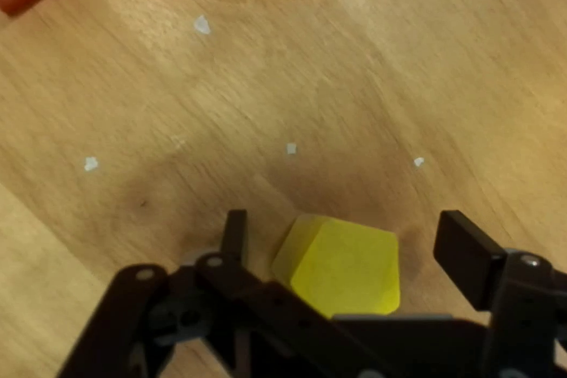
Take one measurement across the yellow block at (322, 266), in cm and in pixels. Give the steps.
True span ≈ 5.8 cm
Endpoints: (277, 255), (398, 284)
Apparent span = √((398 − 277)² + (284 − 255)²) = 124 px
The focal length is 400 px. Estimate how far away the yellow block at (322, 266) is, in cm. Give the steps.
Distance = focal length × true span / apparent span = 400 × 5.8 / 124 = 18.7 cm
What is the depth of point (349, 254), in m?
0.18
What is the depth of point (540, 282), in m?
0.11
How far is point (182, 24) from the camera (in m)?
0.19
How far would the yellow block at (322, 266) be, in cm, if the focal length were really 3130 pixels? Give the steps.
Distance = focal length × true span / apparent span = 3130 × 5.8 / 124 = 146.4 cm
